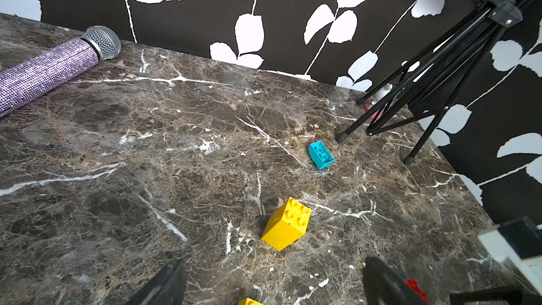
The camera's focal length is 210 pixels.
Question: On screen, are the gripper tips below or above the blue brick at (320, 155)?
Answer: below

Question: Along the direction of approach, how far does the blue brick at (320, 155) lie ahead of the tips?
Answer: 29.9 cm

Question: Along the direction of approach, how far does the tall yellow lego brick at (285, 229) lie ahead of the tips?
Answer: 12.0 cm

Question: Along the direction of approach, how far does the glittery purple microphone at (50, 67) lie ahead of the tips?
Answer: 24.2 cm

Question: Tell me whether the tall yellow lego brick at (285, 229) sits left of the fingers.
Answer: no

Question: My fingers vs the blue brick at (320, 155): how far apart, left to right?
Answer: 9.8 cm to the right

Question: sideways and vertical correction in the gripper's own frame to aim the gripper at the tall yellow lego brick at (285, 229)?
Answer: 1.8 cm to the right and 10.6 cm down

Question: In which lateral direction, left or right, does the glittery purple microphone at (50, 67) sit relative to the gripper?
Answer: left

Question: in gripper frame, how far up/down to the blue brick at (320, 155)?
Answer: 11.0 cm down

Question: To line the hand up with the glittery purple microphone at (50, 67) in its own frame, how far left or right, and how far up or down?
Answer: 30.6 cm to the left and 5.1 cm up

